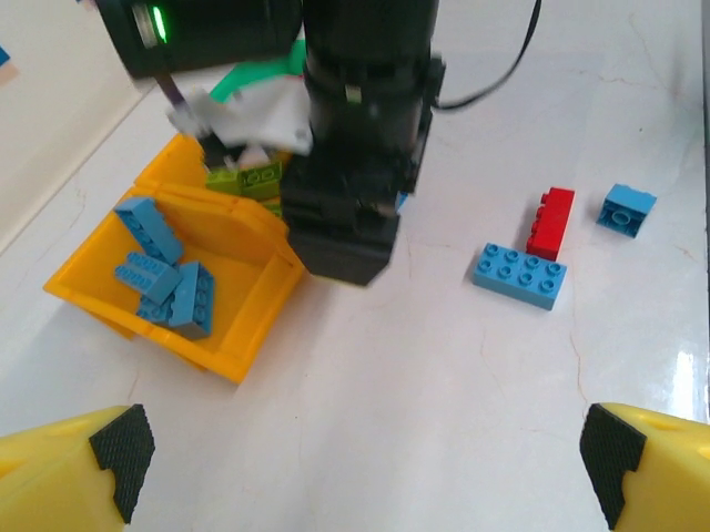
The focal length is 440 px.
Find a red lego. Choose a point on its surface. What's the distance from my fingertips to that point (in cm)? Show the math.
Where the fingertips would meet: at (362, 427), depth ≈ 9.4 cm
Red lego: at (551, 222), depth ≈ 34.1 cm
Ahead = object depth - fingertip depth = 34.1 - 9.4 = 24.7 cm
Right of the fingertips ≈ 15.3 cm
Down from the fingertips ≈ -6.9 cm
Distance = sqrt(ahead^2 + right^2 + down^2) = sqrt(24.7^2 + 15.3^2 + (-6.9)^2) = 29.9 cm
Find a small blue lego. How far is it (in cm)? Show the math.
Location: (627, 212)
Edge pixels: (617, 230), (634, 189)
Size in the image = sqrt((634 - 617)^2 + (230 - 189)^2) = 44 px
Actual size ≈ 3.5 cm
Depth = focal length * actual size / size in the image = 440 * 3.5 / 44 = 35.0 cm
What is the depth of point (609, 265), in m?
0.343
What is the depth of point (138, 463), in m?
0.091
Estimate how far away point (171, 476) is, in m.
0.325
